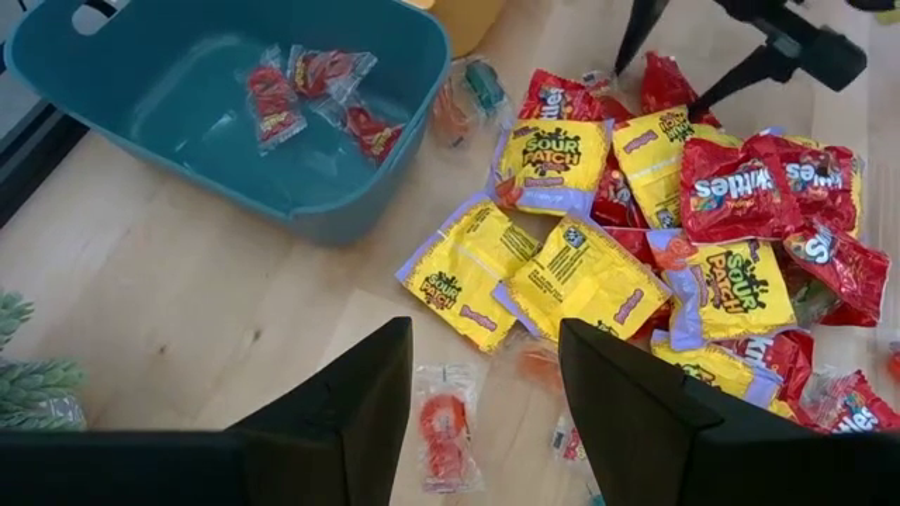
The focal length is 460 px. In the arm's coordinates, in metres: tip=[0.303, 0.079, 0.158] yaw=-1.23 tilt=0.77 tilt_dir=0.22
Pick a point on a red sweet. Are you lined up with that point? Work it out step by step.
Red sweet: pixel (851, 266)
Going straight down, the gripper lands at: (441, 407)
Offset right in the image ≈ 0.248 m
Offset up in the image ≈ 0.079 m
Image right, in the arm's axes = (cos(yaw), sin(yaw)) = (cos(-1.23), sin(-1.23)) = (0.334, -0.942)
Image up, in the arm's axes = (-sin(yaw), cos(yaw)) = (0.942, 0.334)
Move = offset right * image right + offset up * image up = 0.248 * (0.334, -0.942) + 0.079 * (0.942, 0.334) = (0.157, -0.207) m
Target = tip + move = (0.303, 0.079) + (0.157, -0.207) = (0.460, -0.128) m
Length of the move = sqrt(0.157^2 + (-0.207)^2) = 0.260 m
Lined up (within 0.02 m)? 0.260 >= 0.02, so no
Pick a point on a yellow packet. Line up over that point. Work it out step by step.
Yellow packet: pixel (476, 250)
Going straight down, the gripper lands at: (441, 407)
Offset right in the image ≈ 0.019 m
Offset up in the image ≈ 0.091 m
Image right, in the arm's axes = (cos(yaw), sin(yaw)) = (cos(-1.23), sin(-1.23)) = (0.334, -0.942)
Image up, in the arm's axes = (-sin(yaw), cos(yaw)) = (0.942, 0.334)
Move = offset right * image right + offset up * image up = 0.019 * (0.334, -0.942) + 0.091 * (0.942, 0.334) = (0.092, 0.012) m
Target = tip + move = (0.303, 0.079) + (0.092, 0.012) = (0.395, 0.091) m
Length of the move = sqrt(0.092^2 + 0.012^2) = 0.093 m
Lined up already (within 0.02 m)? 0.093 >= 0.02, so no
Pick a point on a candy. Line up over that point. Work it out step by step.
Candy: pixel (733, 302)
Going straight down, the gripper lands at: (441, 407)
Offset right in the image ≈ 0.168 m
Offset up in the image ≈ 0.055 m
Image right, in the arm's axes = (cos(yaw), sin(yaw)) = (cos(-1.23), sin(-1.23)) = (0.334, -0.942)
Image up, in the arm's axes = (-sin(yaw), cos(yaw)) = (0.942, 0.334)
Move = offset right * image right + offset up * image up = 0.168 * (0.334, -0.942) + 0.055 * (0.942, 0.334) = (0.108, -0.140) m
Target = tip + move = (0.303, 0.079) + (0.108, -0.140) = (0.411, -0.061) m
Length of the move = sqrt(0.108^2 + (-0.140)^2) = 0.177 m
Lined up already (within 0.02 m)? 0.177 >= 0.02, so no
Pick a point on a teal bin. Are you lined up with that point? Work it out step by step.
Teal bin: pixel (138, 78)
Going straight down, the gripper lands at: (441, 407)
Offset right in the image ≈ -0.201 m
Offset up in the image ≈ 0.201 m
Image right, in the arm's axes = (cos(yaw), sin(yaw)) = (cos(-1.23), sin(-1.23)) = (0.334, -0.942)
Image up, in the arm's axes = (-sin(yaw), cos(yaw)) = (0.942, 0.334)
Move = offset right * image right + offset up * image up = -0.201 * (0.334, -0.942) + 0.201 * (0.942, 0.334) = (0.122, 0.256) m
Target = tip + move = (0.303, 0.079) + (0.122, 0.256) = (0.425, 0.335) m
Length of the move = sqrt(0.122^2 + 0.256^2) = 0.284 m
Lined up (within 0.02 m)? 0.284 >= 0.02, so no
